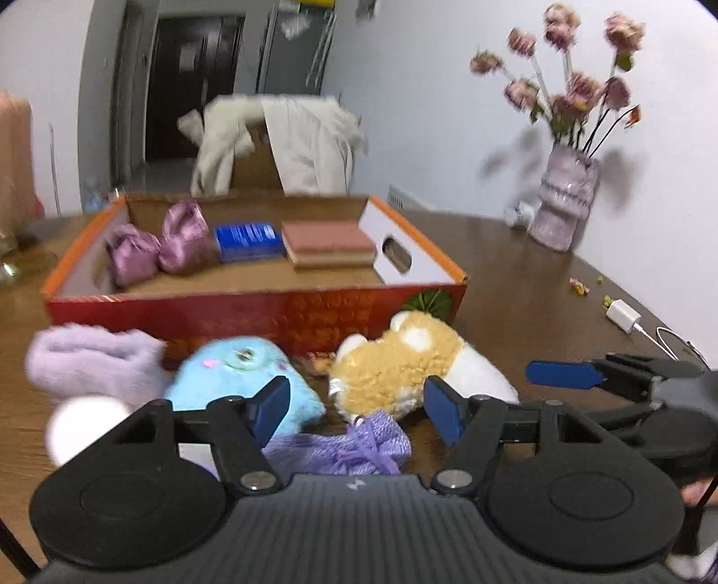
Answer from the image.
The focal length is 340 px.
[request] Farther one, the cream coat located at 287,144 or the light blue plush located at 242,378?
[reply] the cream coat
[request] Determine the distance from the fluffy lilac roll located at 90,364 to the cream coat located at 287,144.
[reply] 97.8 cm
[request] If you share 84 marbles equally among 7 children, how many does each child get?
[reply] Each child gets 12 marbles.
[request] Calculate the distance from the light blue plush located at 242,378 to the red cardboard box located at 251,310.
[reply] 4.6 cm
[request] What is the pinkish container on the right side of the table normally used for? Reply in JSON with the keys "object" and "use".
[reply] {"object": "vase", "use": "holding flowers"}
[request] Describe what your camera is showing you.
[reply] A dark gripper is in front of a wooden table with soft plush items, an open box holding a few small things, and a vase of faded flowers near a pale wall.
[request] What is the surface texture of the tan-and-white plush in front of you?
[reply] Soft and fuzzy
